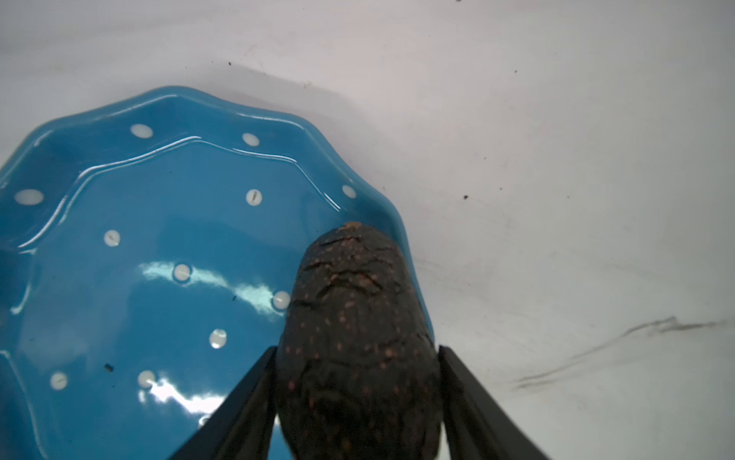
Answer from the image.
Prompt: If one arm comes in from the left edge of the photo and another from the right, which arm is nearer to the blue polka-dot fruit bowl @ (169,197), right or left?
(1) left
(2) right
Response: 1

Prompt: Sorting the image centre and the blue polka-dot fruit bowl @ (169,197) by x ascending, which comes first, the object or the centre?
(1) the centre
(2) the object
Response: 2

